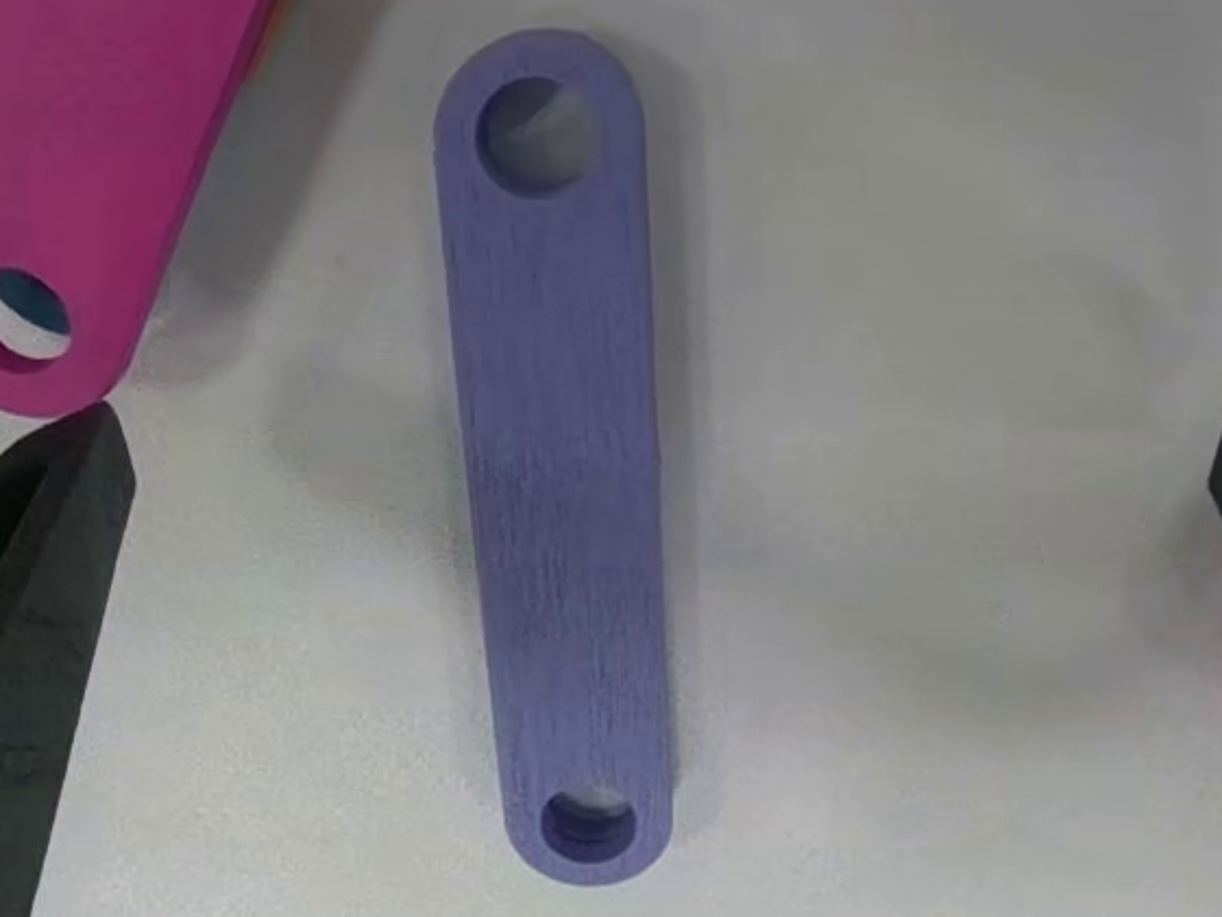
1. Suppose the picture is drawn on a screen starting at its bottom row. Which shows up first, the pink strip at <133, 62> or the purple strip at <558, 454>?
the purple strip
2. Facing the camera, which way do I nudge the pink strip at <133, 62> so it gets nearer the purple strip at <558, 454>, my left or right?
left
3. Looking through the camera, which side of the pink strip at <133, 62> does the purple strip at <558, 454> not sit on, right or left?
left
